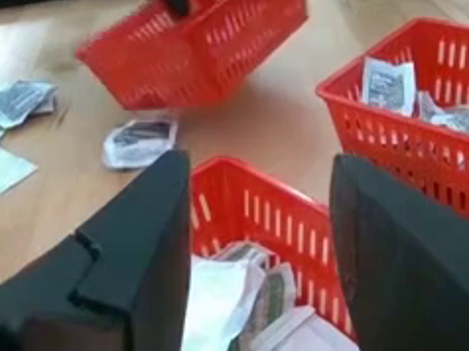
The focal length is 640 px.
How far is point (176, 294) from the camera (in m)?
0.085
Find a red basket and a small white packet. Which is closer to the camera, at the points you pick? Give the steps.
Red basket: at (168, 64), depth ≈ 42.0 cm
Small white packet: at (387, 77), depth ≈ 35.8 cm
Depths: 35.8 < 42.0
Answer: small white packet
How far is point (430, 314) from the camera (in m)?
0.071
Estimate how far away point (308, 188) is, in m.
0.367
